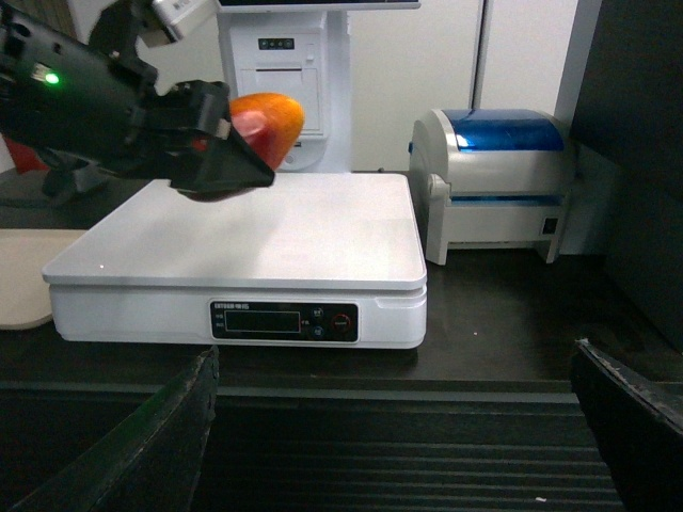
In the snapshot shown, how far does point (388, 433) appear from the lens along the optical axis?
1.386 ft

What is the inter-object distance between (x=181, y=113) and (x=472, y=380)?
0.316 m

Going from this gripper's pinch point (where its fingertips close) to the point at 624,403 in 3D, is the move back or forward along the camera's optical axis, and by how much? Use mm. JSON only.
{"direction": "back", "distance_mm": 21}

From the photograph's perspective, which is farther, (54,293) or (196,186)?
(54,293)

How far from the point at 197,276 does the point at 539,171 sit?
0.390 m

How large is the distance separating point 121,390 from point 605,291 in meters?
0.533

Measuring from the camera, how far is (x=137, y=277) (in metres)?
0.378

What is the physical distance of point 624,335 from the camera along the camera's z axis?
441 mm

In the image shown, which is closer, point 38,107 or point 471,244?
point 38,107

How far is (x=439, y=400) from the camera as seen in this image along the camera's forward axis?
39.9cm

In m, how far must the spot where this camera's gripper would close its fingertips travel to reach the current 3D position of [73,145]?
0.197

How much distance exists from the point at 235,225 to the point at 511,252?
0.368 m

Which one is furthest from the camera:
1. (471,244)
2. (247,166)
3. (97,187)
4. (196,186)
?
(97,187)

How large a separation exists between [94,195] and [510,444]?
0.776m

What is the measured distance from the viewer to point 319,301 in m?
0.376

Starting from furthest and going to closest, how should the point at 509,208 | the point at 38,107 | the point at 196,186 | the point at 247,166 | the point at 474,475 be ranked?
the point at 509,208 > the point at 474,475 > the point at 247,166 > the point at 196,186 > the point at 38,107

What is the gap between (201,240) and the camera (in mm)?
435

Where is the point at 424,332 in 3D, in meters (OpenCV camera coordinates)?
(0.070, 0.062, 0.403)

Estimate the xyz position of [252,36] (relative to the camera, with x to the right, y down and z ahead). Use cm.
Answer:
(-12.6, -30.1, 56.1)

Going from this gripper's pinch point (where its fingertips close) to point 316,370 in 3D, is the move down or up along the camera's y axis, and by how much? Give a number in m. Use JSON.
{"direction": "down", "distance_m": 0.073}

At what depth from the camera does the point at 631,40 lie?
390 millimetres

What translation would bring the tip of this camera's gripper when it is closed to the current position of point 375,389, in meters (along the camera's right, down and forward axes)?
(0.015, 0.090, 0.292)

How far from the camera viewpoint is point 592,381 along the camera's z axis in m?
0.090

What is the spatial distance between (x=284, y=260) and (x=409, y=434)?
209 millimetres

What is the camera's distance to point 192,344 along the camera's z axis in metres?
0.402

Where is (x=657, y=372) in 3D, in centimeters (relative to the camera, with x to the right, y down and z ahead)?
(28.4, 9.8, 39.5)

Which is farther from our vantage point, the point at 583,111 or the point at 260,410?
the point at 583,111
